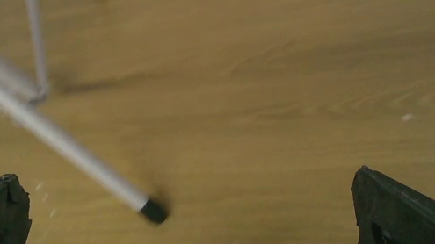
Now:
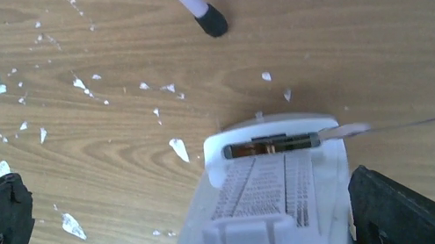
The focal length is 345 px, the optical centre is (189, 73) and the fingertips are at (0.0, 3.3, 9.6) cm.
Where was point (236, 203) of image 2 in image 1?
out of view
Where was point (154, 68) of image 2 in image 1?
out of view
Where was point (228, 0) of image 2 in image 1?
[168, 188]
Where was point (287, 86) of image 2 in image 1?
out of view
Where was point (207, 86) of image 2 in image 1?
out of view
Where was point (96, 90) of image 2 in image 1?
out of view
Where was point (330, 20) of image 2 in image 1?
[254, 209]
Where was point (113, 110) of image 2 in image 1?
out of view
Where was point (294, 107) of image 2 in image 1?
out of view
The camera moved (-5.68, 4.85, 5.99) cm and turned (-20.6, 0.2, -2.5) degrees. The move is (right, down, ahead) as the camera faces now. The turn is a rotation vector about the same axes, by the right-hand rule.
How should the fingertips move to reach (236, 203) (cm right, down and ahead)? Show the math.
In image 1: out of view, so can't triangulate
Depth ≈ 13.3 cm
Right of the camera = (x - centre x) × depth / focal length = (236 - 189) × 13.3 / 345 = 1.8 cm
Down from the camera = (y - centre y) × depth / focal length = (203 - 73) × 13.3 / 345 = 5.0 cm
Offset = (right, down, depth) - fingertips = (1.8, 5.0, 13.3) - (0.0, 3.3, 9.6) = (1.8, 1.7, 3.7) cm
Is that point where the fingertips would close? no
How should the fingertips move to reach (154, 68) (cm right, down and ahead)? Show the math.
In image 1: out of view, so can't triangulate
Depth ≈ 30.2 cm
Right of the camera = (x - centre x) × depth / focal length = (154 - 189) × 30.2 / 345 = -3.1 cm
Down from the camera = (y - centre y) × depth / focal length = (68 - 73) × 30.2 / 345 = -0.4 cm
Offset = (right, down, depth) - fingertips = (-3.1, -0.4, 30.2) - (0.0, 3.3, 9.6) = (-3.1, -3.7, 20.6) cm
Is that point where the fingertips would close? no
